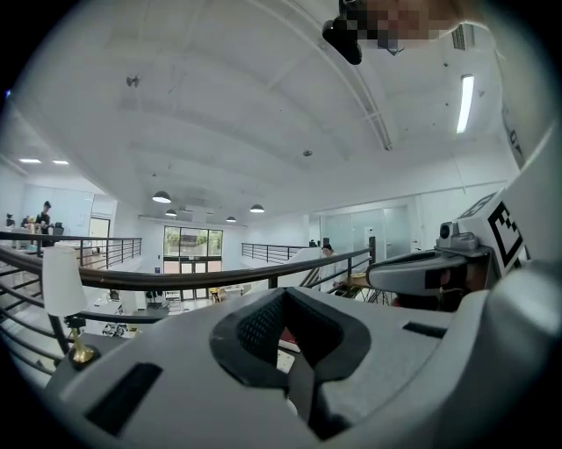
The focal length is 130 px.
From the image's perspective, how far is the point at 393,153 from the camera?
8.976 ft

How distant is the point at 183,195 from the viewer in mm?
4990

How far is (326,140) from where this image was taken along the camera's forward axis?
9.781 ft

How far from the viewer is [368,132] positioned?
2448mm

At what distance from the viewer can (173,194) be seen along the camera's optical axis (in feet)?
14.89

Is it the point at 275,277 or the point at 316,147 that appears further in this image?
the point at 316,147

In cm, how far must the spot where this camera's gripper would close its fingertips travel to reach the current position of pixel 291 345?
54.4

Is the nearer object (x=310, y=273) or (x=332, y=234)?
(x=310, y=273)

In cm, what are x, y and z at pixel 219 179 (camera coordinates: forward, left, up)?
(453.4, 228.8, 163.0)

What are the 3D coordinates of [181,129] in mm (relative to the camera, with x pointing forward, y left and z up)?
(2286, 2358, 2212)

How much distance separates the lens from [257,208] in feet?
15.12

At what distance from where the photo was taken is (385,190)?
2923mm

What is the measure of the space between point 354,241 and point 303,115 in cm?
483.9

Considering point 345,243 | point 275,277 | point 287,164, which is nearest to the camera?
point 275,277

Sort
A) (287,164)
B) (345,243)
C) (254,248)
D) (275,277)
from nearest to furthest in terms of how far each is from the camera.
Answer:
1. (275,277)
2. (287,164)
3. (345,243)
4. (254,248)

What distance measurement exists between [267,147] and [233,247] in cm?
571.9

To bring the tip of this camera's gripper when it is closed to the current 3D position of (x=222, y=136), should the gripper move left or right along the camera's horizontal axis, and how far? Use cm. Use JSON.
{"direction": "left", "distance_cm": 147.0}

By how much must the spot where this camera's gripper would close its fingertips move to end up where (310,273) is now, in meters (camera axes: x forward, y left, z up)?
(3.234, -0.746, -1.271)

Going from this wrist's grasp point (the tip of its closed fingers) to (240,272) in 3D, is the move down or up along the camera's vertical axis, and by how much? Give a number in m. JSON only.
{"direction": "down", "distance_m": 0.239}

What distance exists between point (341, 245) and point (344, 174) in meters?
2.94

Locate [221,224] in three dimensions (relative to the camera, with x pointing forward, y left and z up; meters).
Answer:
(7.170, 3.411, -0.049)

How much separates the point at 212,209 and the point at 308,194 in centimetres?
469.5

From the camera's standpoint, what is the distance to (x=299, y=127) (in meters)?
2.63

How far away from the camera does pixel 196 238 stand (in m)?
6.39

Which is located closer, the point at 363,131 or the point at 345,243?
the point at 363,131

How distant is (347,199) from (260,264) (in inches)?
187.89

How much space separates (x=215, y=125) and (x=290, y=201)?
11.683ft
